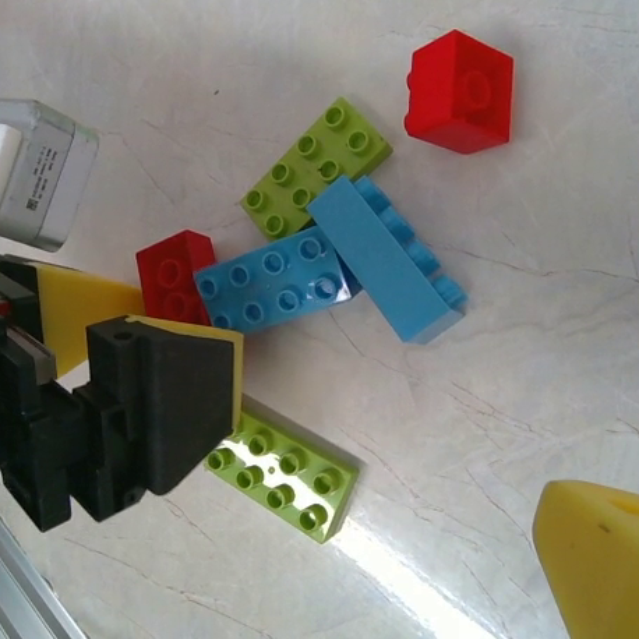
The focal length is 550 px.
Query: If the centre marker had to be moved to sit on the small light blue lego located at [420, 300], should the marker go left or right?
(1) right (2) left
Result: 1
Query: Does dragging the small red lego located at [461, 77] leftward take it away from the middle of the image?
(1) yes (2) no
Result: 2
Query: If the green lego located at [339, 144] should be pushed away from the small red lego located at [461, 77], do the fingers go on its right or left side in the camera image?
(1) right (2) left
Result: 1
Query: If you convert top-origin pixel y to y-up coordinates using y' = height - y, which has the larger y', the green lego located at [339, 144] or the small light blue lego located at [420, 300]?
(1) the green lego (2) the small light blue lego
Result: 1
